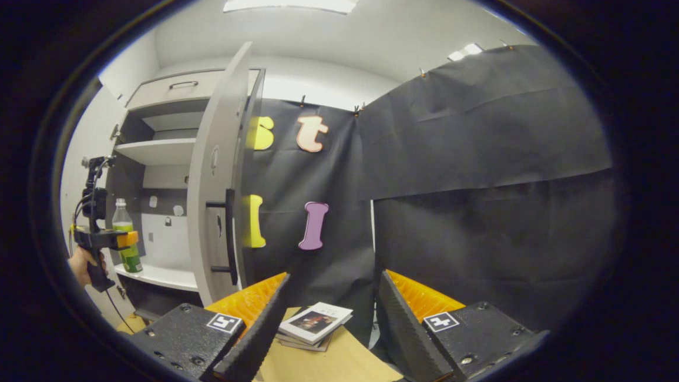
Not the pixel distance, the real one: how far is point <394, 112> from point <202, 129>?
Estimated: 95.0 cm.
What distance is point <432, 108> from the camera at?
Approximately 68.1 cm.
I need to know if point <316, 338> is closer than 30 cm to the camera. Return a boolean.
false
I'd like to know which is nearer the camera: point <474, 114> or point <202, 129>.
Point <202, 129> is nearer the lens.
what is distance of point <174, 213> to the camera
About 50.3 cm from the camera.
